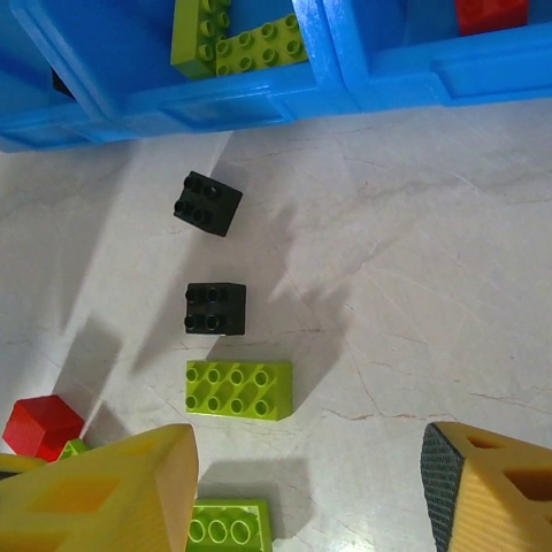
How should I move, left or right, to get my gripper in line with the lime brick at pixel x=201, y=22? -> Left
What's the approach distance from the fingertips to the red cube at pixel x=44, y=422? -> About 16.9 centimeters
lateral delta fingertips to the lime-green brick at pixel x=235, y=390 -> 4.1 centimeters left
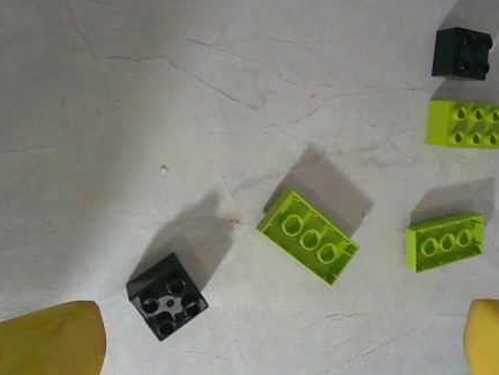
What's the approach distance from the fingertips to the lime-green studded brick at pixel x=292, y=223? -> About 15.9 centimeters
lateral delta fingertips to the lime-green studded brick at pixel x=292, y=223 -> 0.7 centimeters right
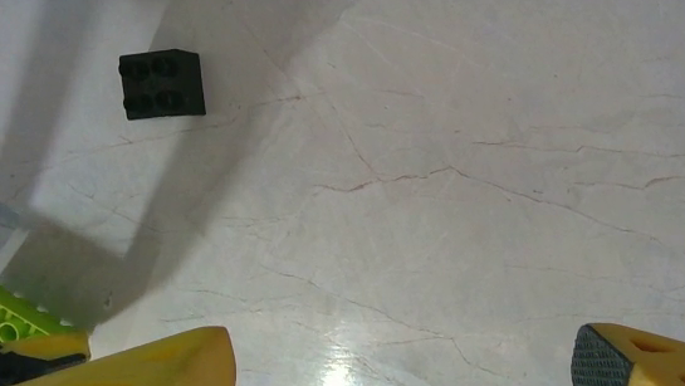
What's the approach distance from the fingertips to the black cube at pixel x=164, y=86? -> About 15.8 centimeters
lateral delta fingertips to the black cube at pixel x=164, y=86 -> 11.3 centimeters left
